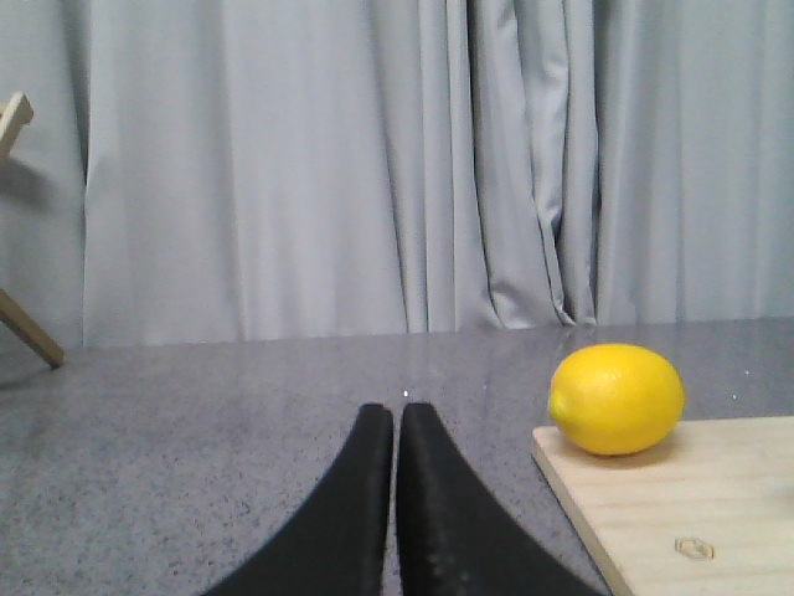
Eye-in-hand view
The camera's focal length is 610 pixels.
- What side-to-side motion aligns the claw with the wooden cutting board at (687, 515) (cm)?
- 14.7 cm to the right
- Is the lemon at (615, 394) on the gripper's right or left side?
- right
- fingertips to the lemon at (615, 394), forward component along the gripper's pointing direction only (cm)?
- 20.2 cm
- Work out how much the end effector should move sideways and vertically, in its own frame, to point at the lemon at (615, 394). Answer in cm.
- 12.6 cm to the right, then 11.4 cm down
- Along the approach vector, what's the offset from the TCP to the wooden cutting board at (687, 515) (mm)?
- 147 mm
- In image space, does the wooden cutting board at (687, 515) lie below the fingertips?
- yes
